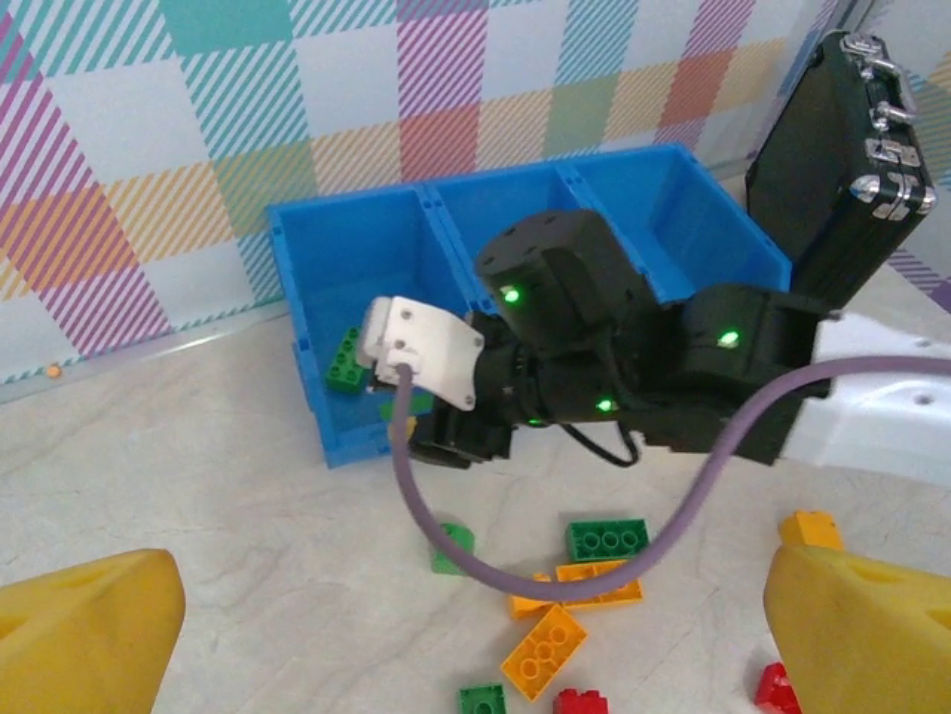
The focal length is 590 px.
gripper needs to back off from the yellow lego at (556, 638) — up or down in the frame? up
Is the green lego at (592, 539) offset to the right relative to the end effector? Yes or no? Yes.
Is the yellow lego at (556, 638) right or left of the gripper's fingertips from this viewpoint? right
moving the gripper 20 inches forward: do the fingertips end up past the green lego at (592, 539)? Yes or no? Yes.
